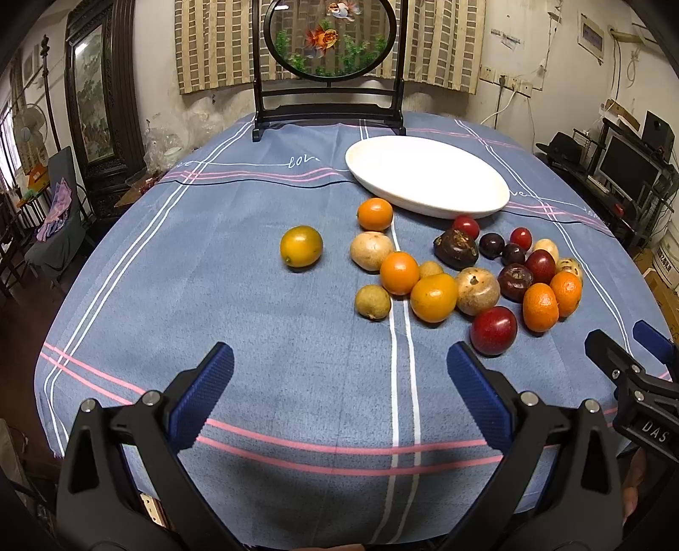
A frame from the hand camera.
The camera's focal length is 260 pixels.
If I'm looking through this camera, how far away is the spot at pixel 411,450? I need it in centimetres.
12.4 cm
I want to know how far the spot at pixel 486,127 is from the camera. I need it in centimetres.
66.6 cm
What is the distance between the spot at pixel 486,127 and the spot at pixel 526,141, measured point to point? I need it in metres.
0.753 m
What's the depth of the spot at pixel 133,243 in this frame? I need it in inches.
10.2 in
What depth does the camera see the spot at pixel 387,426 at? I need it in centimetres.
13.8 cm
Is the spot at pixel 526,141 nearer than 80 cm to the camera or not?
No
